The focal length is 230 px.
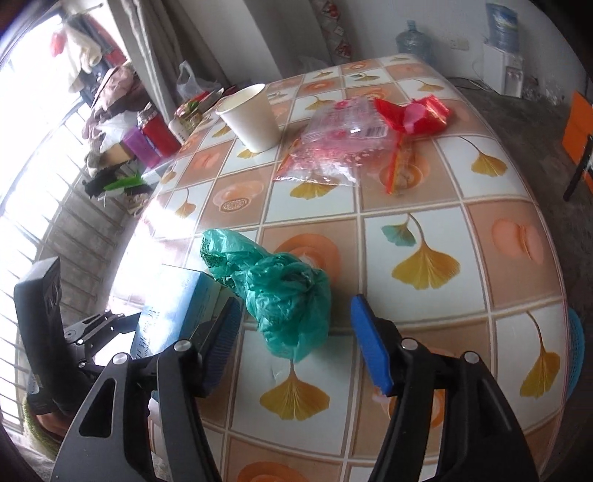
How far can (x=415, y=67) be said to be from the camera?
322 mm

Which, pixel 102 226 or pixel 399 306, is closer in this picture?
pixel 399 306

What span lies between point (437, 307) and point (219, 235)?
0.168 meters

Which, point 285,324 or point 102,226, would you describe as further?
point 102,226

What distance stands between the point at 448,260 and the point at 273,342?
142 mm

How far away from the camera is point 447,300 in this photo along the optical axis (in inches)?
5.31

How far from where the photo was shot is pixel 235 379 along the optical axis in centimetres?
16.3

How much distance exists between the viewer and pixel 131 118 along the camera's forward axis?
784 mm

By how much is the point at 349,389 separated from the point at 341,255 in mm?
107

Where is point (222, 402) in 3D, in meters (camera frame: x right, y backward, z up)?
(-0.061, -0.155, -0.134)

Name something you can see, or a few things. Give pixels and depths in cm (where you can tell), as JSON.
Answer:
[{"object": "white paper cup", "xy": [252, 118], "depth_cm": 25.9}, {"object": "tiled table", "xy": [426, 208], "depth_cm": 17.6}, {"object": "crumpled green plastic bag", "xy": [285, 296], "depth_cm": 12.9}, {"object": "red wrapper", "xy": [411, 111], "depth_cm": 21.2}, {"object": "clear pink plastic bag", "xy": [340, 144]}]

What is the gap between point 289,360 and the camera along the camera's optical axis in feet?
0.521

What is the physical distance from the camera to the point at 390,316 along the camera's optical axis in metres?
0.148

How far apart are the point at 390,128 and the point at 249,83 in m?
0.915

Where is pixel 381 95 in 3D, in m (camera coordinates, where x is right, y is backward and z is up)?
(0.143, -0.297, 0.248)

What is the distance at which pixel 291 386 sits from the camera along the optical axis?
14.7 cm

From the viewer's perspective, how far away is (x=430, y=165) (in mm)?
196

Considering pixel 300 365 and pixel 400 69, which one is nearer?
pixel 300 365
